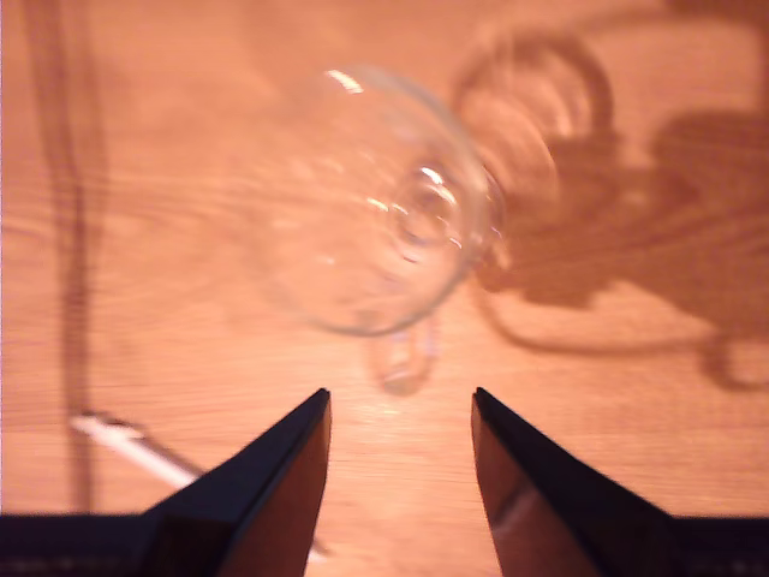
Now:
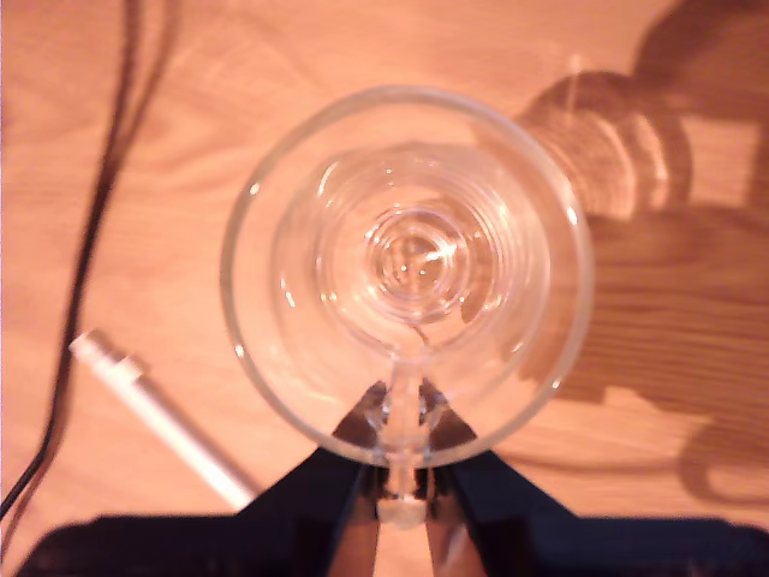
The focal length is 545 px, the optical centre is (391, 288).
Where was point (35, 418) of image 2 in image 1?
[67, 494]
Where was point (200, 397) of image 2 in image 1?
[183, 436]
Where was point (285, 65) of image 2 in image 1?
[168, 159]
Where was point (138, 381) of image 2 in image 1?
[136, 439]
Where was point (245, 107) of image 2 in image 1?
[150, 199]
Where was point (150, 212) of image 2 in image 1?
[105, 301]
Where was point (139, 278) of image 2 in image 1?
[112, 355]
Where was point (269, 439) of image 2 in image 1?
hidden
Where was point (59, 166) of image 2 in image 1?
[31, 288]
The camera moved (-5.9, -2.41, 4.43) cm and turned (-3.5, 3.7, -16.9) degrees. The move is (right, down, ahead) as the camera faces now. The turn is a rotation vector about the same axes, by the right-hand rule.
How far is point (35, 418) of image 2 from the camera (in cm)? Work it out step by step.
In image 1: (67, 494)
Lens distortion: small
With the camera's turn undone = (67, 494) rotated by (3.5, -3.7, 16.9) degrees = (-20, 355)
Disparity in y = 355 - 418 = -63 px
Pixels from centre = 355 - 288 = 67 px
Depth = (focal length * move down - pixels from centre * move ahead) / disparity = (545 * (-2.41) - 67 * 4.43) / (-63) = (-1313.45 - 296.81) / (-63) = -1610.26 / (-63) = 25.6 cm
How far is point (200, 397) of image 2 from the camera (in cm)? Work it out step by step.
In image 1: (183, 436)
Lens distortion: small
With the camera's turn undone = (183, 436) rotated by (3.5, -3.7, 16.9) degrees = (114, 332)
Disparity in x = 114 - 200 = -86 px
Pixels from centre = 114 - 391 = -277 px
Depth = (focal length * move right - pixels from centre * move ahead) / disparity = (545 * (-5.9) - (-277) * 4.43) / (-86) = (-3215.5 - (-1227.11)) / (-86) = -1988.39 / (-86) = 23.1 cm
